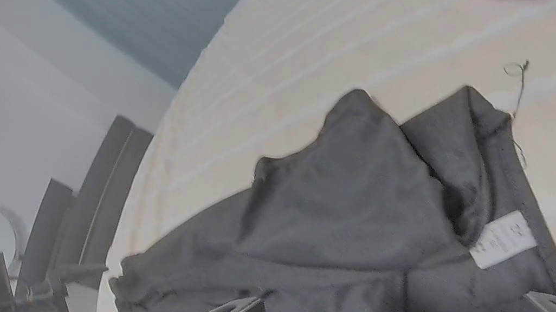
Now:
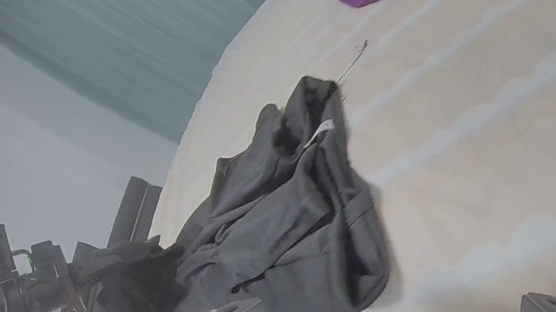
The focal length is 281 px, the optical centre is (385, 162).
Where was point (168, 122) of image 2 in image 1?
[169, 63]
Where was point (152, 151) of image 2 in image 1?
[147, 91]
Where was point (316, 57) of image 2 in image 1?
[413, 49]
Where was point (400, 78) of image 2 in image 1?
out of view
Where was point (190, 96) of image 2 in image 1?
[194, 39]
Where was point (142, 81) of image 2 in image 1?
[145, 15]
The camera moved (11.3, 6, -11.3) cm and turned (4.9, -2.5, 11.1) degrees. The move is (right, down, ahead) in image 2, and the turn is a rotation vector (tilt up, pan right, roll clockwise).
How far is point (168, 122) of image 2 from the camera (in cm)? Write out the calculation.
Same point in image 1: (169, 63)
Lens distortion: too large to triangulate
Depth by eye ~ 196.9 cm
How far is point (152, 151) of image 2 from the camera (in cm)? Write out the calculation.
Same point in image 1: (147, 91)
Lens distortion: too large to triangulate
Depth by eye ~ 194.0 cm
